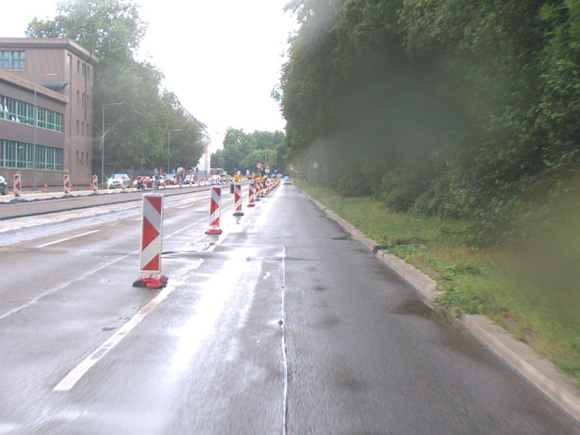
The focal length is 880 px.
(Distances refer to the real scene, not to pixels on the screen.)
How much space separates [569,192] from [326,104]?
4906 cm

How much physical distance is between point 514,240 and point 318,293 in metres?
4.91

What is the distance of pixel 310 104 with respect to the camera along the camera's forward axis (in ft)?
227

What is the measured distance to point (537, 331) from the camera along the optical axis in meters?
7.51

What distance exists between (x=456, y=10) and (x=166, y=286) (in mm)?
6839

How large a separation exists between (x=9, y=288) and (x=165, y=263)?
212cm

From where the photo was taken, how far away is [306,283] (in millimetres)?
12992

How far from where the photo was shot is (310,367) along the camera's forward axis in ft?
24.1

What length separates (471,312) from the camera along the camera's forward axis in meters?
9.59

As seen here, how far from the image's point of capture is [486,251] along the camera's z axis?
15321 millimetres

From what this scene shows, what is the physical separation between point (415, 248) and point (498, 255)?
231cm

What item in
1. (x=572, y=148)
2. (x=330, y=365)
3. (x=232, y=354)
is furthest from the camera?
(x=572, y=148)

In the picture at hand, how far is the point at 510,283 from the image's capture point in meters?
11.3

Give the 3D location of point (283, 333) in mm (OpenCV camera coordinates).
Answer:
(-65, 1108, 8953)

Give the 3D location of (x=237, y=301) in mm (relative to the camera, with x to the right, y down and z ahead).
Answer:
(-668, 1033, 11439)

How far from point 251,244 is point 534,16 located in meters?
7.94

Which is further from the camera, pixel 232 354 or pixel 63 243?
pixel 63 243

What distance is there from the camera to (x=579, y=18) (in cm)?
1353

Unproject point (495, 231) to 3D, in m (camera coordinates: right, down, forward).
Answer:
(3.70, 0.23, 15.86)

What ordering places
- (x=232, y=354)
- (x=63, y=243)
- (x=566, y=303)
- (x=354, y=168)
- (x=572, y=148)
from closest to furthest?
(x=232, y=354)
(x=566, y=303)
(x=572, y=148)
(x=63, y=243)
(x=354, y=168)

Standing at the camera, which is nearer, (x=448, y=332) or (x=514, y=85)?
(x=448, y=332)

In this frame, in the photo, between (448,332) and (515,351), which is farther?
(448,332)

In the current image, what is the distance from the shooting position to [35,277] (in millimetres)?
13289
